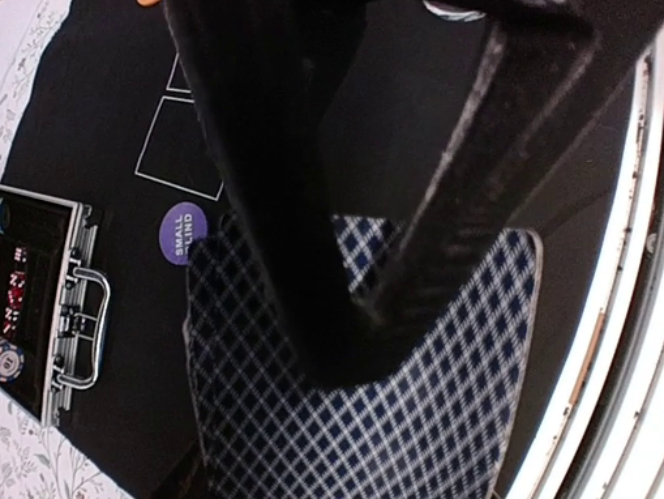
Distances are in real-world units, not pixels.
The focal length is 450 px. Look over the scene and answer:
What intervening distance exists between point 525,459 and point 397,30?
0.933 ft

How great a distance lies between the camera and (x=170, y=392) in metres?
0.308

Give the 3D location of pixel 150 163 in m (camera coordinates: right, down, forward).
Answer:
(-0.149, -0.070, 0.341)

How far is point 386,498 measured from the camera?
0.217ft

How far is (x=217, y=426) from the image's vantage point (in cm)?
7.3

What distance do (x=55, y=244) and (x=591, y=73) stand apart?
1.337 feet

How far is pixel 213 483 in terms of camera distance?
0.241 ft

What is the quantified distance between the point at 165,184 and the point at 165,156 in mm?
25

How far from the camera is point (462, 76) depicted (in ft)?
0.853

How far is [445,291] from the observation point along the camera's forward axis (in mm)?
62

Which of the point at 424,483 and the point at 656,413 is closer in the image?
the point at 424,483

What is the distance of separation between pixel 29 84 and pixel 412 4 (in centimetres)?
47.3

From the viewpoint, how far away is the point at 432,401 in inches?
2.59

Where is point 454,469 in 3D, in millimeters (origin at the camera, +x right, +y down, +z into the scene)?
(20, 36, 64)

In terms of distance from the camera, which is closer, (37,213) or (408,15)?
(408,15)

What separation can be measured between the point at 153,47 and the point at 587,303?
15.87 inches

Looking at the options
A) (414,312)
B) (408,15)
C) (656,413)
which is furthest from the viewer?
(408,15)

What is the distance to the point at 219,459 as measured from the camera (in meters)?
0.072

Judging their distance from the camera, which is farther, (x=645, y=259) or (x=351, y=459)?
(x=645, y=259)

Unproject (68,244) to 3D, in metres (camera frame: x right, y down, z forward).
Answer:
(-0.218, -0.003, 0.325)

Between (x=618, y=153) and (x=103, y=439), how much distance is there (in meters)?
0.443

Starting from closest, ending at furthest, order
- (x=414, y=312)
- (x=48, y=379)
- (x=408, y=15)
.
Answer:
(x=414, y=312)
(x=408, y=15)
(x=48, y=379)

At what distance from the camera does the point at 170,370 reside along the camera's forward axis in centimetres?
31.0
